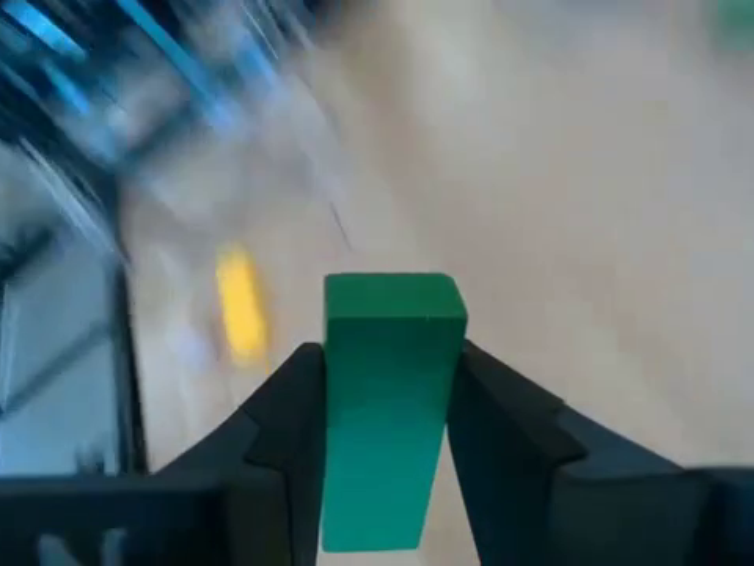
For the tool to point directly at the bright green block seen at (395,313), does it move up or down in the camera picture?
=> Up
